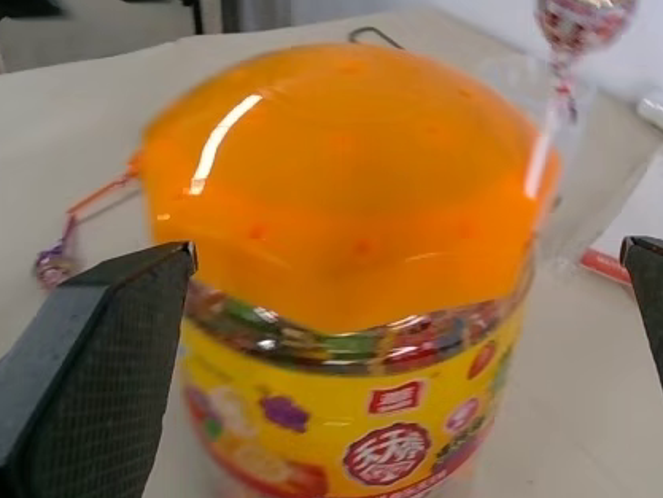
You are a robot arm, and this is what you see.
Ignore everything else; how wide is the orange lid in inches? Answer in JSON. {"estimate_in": 5.2}
